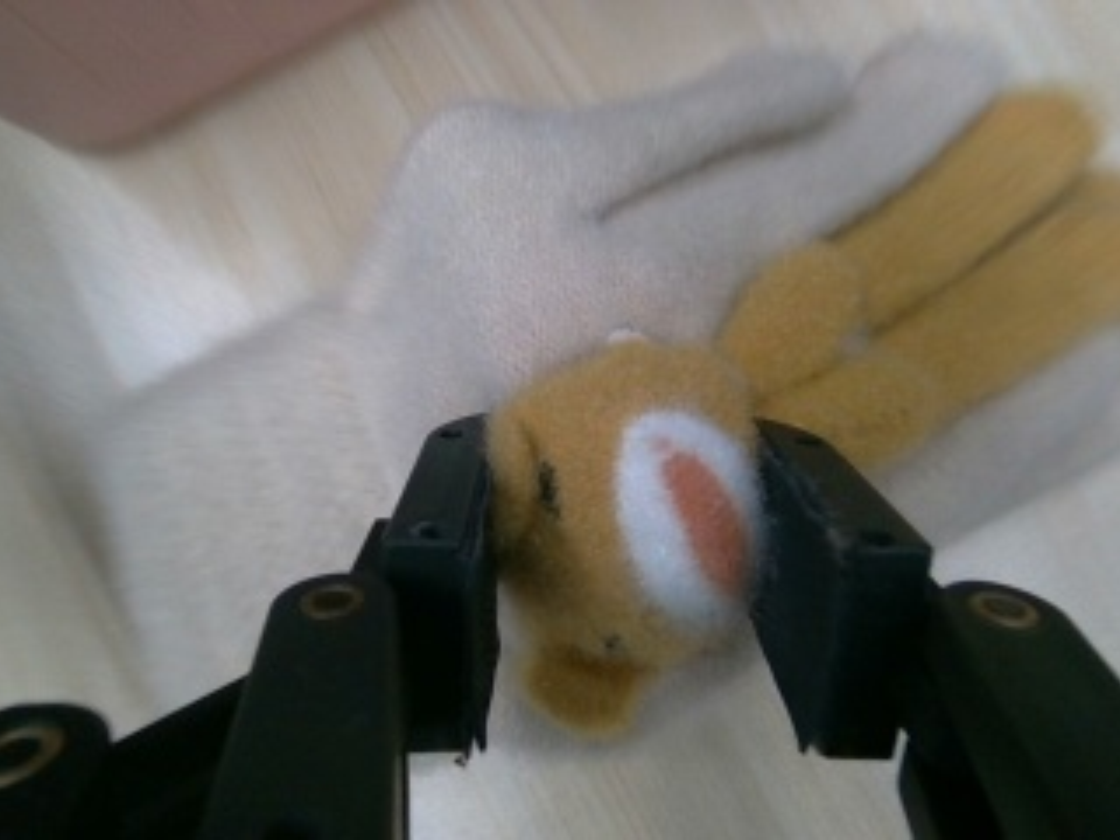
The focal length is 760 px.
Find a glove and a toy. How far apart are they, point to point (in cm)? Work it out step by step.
Glove: at (586, 222), depth ≈ 12.5 cm
Toy: at (1006, 260), depth ≈ 13.0 cm
Gap in the image plane ≈ 7.3 cm
Depth gap = 13.0 − 12.5 = 0.5 cm
Total distance = √(gap in the image plane² + depth gap²) = √(7.3² + 0.5²) = 7.3 cm
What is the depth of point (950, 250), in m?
0.13
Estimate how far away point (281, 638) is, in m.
0.06
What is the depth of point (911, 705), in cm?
7.0
